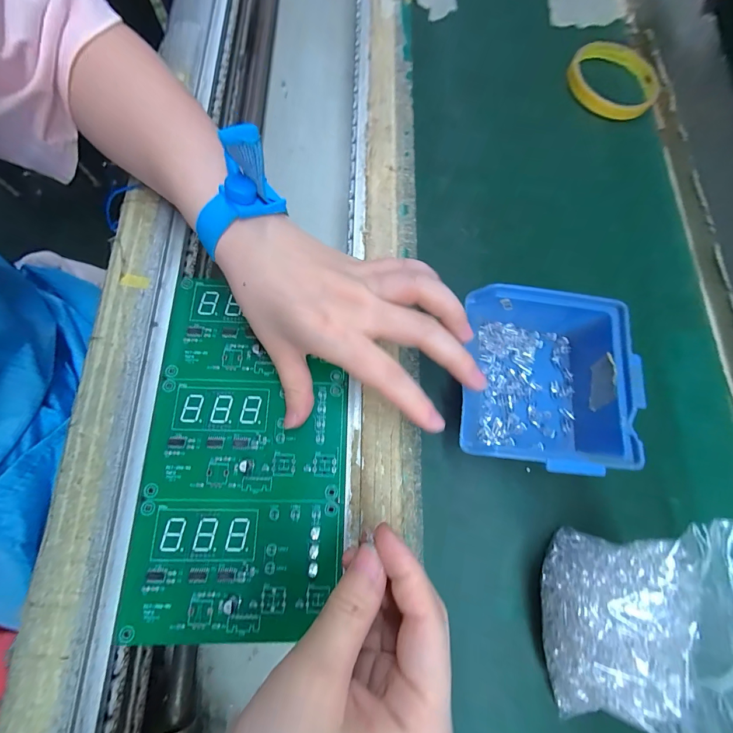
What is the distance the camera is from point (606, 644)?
0.160 metres

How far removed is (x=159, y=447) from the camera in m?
0.221

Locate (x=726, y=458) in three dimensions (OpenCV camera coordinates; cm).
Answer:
(23.3, 5.9, 22.1)

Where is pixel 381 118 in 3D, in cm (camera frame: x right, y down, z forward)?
(1.3, -21.4, 29.4)

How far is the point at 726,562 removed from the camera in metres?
0.177

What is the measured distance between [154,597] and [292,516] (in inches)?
3.51

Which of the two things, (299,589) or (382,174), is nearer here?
(299,589)

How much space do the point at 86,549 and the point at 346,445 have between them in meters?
0.159

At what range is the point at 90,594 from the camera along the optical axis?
190 millimetres

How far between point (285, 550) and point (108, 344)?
177 millimetres

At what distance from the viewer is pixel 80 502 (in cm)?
20.1

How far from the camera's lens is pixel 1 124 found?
0.219m

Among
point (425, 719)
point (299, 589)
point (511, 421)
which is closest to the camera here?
point (425, 719)

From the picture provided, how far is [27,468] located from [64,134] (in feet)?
0.870

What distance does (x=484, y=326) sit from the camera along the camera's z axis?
241 mm

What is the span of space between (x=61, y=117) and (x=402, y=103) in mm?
254

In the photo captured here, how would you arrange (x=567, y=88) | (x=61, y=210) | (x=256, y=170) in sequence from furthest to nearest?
(x=61, y=210)
(x=567, y=88)
(x=256, y=170)

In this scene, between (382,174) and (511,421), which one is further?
(382,174)

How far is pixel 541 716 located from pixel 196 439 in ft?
0.846

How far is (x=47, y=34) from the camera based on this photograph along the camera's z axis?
20.0cm

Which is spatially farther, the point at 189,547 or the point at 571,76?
the point at 571,76

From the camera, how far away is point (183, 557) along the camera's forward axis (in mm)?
207

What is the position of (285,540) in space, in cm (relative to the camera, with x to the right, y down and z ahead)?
(-5.0, 10.8, 21.2)
